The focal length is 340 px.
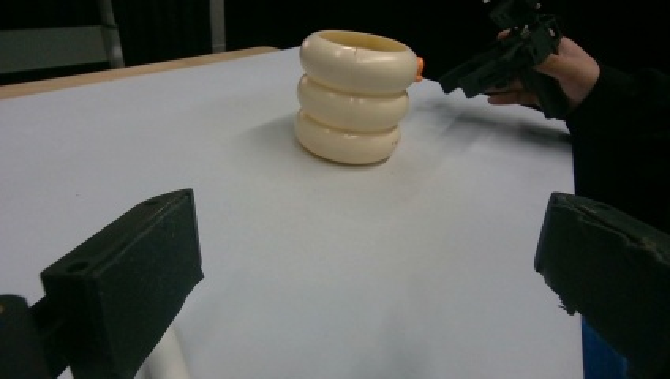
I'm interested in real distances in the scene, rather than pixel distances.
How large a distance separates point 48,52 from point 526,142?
1.91 metres

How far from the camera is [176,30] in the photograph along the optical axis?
2307 millimetres

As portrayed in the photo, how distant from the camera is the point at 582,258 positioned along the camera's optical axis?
73 mm

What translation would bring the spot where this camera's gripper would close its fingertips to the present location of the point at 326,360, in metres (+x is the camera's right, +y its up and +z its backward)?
(-0.014, -0.072, -0.046)

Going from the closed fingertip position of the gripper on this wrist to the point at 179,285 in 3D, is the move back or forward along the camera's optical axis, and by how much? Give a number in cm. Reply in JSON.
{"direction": "back", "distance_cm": 3.7}

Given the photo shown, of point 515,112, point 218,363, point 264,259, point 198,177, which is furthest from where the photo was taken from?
point 515,112

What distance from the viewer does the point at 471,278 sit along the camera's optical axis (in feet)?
0.71

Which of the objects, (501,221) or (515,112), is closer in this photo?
(501,221)

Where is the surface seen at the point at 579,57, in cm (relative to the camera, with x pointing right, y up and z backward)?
(26.6, 14.4, -37.0)

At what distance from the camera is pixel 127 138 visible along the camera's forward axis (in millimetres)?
303

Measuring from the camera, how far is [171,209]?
0.07 meters

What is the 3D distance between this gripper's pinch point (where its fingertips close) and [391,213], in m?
0.15

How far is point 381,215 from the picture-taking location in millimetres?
258

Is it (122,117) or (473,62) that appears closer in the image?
(122,117)

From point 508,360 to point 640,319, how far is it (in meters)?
0.13

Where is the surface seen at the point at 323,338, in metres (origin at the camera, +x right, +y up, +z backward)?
(-0.006, -0.073, -0.168)

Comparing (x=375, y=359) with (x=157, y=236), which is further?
(x=375, y=359)

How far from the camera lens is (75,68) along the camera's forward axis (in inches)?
61.76

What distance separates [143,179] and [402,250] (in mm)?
196

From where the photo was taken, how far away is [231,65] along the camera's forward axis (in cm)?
52.3

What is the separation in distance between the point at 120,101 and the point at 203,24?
8.028 feet

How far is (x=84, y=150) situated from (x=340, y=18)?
1.07m

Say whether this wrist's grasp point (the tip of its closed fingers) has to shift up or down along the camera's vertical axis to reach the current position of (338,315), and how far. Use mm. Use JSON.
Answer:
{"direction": "down", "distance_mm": 59}

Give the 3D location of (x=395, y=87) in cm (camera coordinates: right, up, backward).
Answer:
(4.9, 8.2, -27.6)

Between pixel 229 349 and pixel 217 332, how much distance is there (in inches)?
0.44

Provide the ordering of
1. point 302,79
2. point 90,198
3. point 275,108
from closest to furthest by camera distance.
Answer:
point 90,198 → point 302,79 → point 275,108

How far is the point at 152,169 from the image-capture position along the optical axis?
0.27 m
